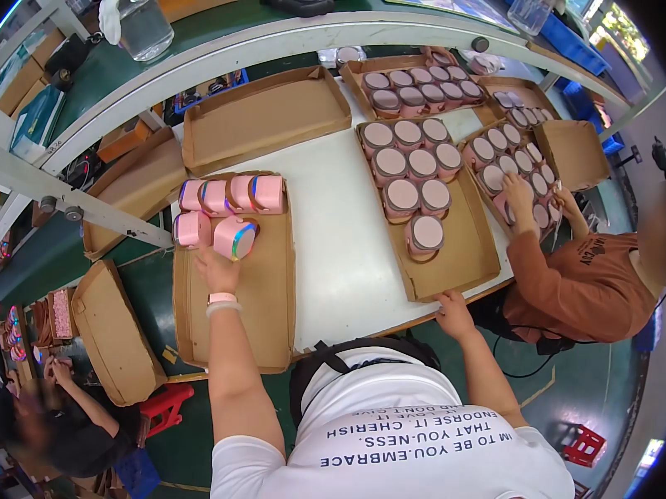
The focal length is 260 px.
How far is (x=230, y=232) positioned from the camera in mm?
554

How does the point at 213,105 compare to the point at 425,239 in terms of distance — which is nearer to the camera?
the point at 425,239

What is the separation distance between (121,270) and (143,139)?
45.3cm

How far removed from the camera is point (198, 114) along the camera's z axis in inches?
28.02

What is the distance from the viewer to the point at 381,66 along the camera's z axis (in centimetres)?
76.3

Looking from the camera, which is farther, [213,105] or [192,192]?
[213,105]

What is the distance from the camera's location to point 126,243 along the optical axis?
620 mm

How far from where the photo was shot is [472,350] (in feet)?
1.389

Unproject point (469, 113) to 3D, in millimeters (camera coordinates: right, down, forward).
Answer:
(515, -508, 755)

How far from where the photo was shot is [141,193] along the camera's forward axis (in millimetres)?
596

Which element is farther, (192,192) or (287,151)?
(287,151)

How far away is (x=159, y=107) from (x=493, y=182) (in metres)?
1.202

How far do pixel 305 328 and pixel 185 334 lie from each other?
1.076ft

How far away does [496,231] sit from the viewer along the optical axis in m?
0.675

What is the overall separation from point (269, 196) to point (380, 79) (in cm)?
53.0

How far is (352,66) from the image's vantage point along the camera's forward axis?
72.4cm

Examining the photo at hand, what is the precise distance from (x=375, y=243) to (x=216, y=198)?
42.8 cm

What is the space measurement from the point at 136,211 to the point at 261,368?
0.568 m

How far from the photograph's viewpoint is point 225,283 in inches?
18.27

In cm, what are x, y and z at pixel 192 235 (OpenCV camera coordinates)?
(-34.5, -3.7, 56.6)

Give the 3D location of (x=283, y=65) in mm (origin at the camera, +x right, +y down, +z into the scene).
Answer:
(-182, -741, 819)
